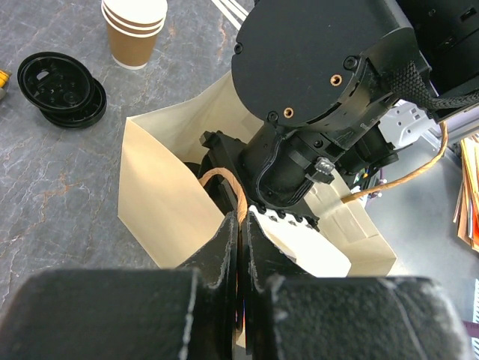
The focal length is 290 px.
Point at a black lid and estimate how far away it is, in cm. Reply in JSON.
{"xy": [87, 116], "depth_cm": 41.9}
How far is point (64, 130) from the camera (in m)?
0.429
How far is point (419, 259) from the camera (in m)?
0.622
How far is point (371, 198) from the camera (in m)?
0.621
